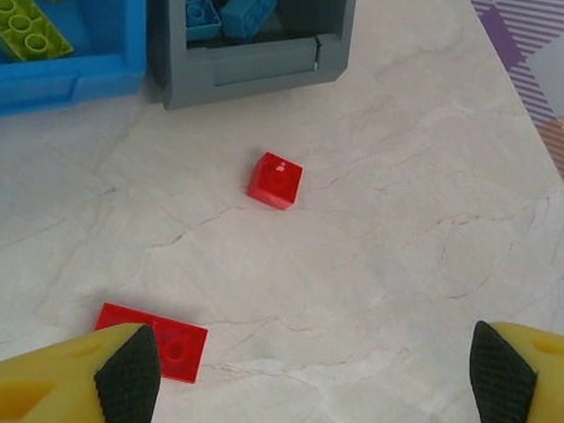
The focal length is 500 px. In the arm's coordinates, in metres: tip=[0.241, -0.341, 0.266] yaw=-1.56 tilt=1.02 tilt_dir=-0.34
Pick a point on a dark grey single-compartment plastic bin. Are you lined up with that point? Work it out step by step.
Dark grey single-compartment plastic bin: pixel (302, 52)
Spot straight below the gripper: (106, 396)
Error right in the image ≈ 0.092 m
Error up in the image ≈ 0.237 m
Image right, in the arm's axes = (cos(yaw), sin(yaw)) = (cos(-1.56), sin(-1.56)) = (0.011, -1.000)
Image up, in the arm's axes = (-sin(yaw), cos(yaw)) = (1.000, 0.011)
Move = error right × image right + error up × image up = 0.092 × (0.011, -1.000) + 0.237 × (1.000, 0.011) = (0.238, -0.089) m
New position = tip + move = (0.241, -0.341) + (0.238, -0.089) = (0.479, -0.430) m
Length of the move = √(0.238² + (-0.089)²) = 0.254 m
Lined up (within 0.02 m)? 0.254 ≥ 0.02, so no
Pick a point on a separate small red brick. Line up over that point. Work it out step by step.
Separate small red brick: pixel (276, 177)
Spot straight below the gripper: (106, 396)
Error right in the image ≈ 0.091 m
Error up in the image ≈ 0.147 m
Image right, in the arm's axes = (cos(yaw), sin(yaw)) = (cos(-1.56), sin(-1.56)) = (0.011, -1.000)
Image up, in the arm's axes = (-sin(yaw), cos(yaw)) = (1.000, 0.011)
Move = error right × image right + error up × image up = 0.091 × (0.011, -1.000) + 0.147 × (1.000, 0.011) = (0.148, -0.089) m
New position = tip + move = (0.241, -0.341) + (0.148, -0.089) = (0.389, -0.430) m
Length of the move = √(0.148² + (-0.089)²) = 0.173 m
Already lined up (within 0.02 m)? 0.173 ≥ 0.02, so no
